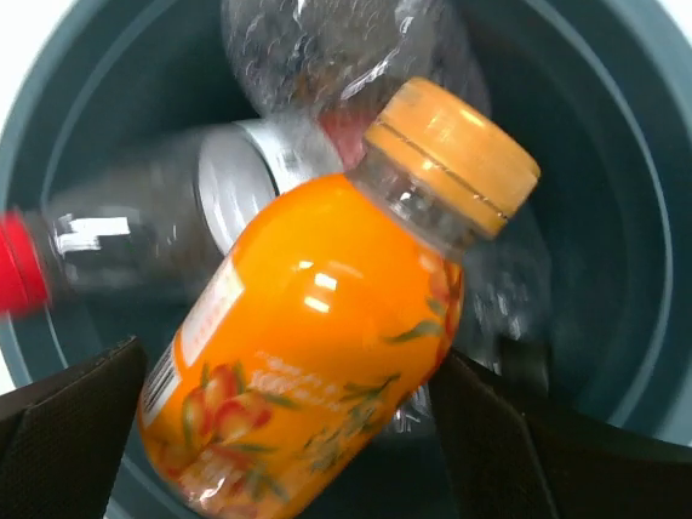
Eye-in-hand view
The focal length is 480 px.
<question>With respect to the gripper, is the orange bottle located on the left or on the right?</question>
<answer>Right.</answer>
